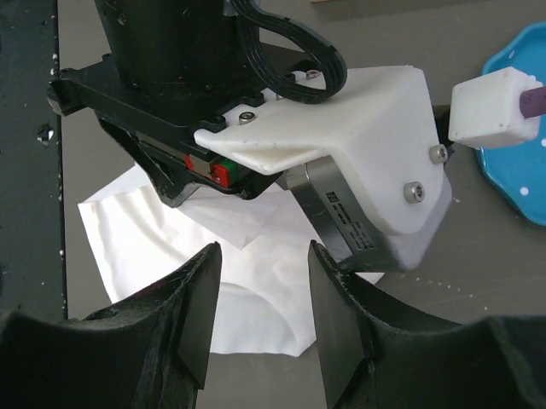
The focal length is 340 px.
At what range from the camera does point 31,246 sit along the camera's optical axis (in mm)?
318

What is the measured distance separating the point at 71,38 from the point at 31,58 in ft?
0.147

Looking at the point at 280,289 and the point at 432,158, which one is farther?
the point at 280,289

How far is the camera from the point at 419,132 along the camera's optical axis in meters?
0.092

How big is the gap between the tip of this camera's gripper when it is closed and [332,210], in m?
0.065

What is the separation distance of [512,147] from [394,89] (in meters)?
0.281

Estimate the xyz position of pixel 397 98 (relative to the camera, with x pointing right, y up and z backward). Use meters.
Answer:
(0.034, 0.029, -0.090)

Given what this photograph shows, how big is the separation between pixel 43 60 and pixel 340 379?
412mm

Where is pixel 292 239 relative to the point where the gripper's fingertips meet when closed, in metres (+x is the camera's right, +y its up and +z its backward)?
(0.021, -0.009, -0.157)

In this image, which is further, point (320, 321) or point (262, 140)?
point (320, 321)

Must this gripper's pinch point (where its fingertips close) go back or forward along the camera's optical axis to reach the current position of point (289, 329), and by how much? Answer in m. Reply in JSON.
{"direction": "forward", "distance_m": 0.150}

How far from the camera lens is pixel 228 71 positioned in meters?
0.118

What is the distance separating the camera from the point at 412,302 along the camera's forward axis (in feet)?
0.971

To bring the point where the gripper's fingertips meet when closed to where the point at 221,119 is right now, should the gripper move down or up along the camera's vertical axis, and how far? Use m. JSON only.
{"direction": "up", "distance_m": 0.048}

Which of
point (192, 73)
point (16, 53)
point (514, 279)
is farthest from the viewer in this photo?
point (16, 53)

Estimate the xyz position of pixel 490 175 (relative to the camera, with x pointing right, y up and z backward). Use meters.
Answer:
(0.186, 0.028, -0.284)

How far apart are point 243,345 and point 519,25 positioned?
40.0 centimetres

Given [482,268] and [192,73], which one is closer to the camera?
[192,73]

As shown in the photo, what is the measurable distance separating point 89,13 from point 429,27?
0.348m

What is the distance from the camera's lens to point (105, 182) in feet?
1.066

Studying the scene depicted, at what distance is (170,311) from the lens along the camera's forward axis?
0.252 feet

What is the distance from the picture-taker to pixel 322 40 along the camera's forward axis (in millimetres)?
89

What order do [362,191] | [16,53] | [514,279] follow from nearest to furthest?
[362,191] < [514,279] < [16,53]

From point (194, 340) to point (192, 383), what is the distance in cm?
1.2

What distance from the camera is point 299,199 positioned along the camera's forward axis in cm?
9.5

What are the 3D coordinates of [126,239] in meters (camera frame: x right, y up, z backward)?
(-0.139, -0.030, -0.317)

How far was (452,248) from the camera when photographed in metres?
0.299
